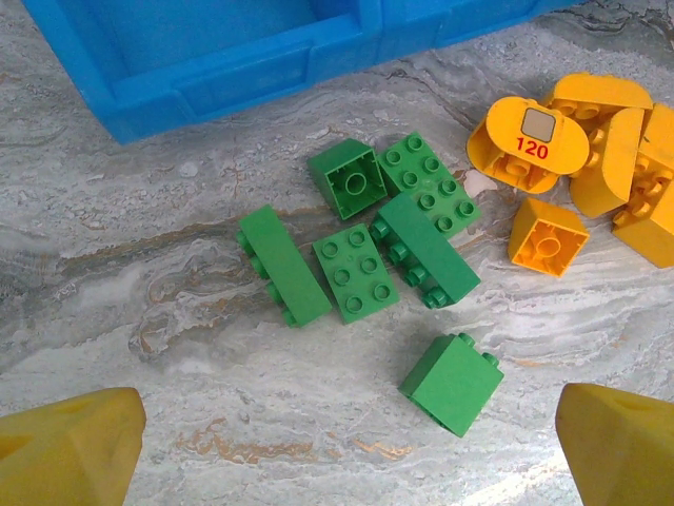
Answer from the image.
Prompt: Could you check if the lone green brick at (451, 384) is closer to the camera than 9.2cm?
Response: No

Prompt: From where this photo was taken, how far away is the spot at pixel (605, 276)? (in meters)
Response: About 0.256m

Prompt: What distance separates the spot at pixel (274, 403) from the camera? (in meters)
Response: About 0.224m

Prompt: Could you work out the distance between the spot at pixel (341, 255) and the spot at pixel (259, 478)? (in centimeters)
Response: About 12.5cm

